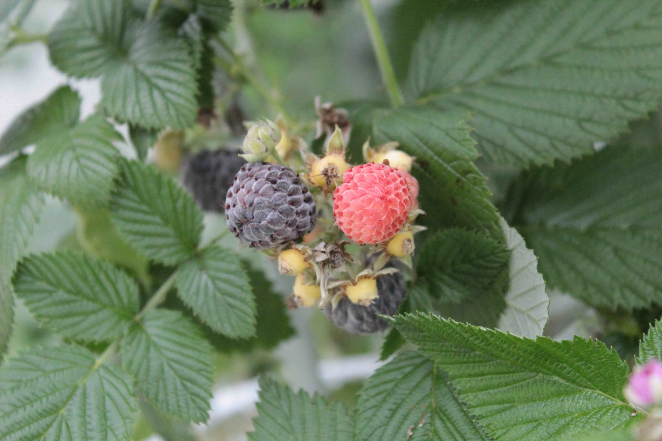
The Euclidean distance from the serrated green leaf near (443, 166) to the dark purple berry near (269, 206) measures 4 cm.
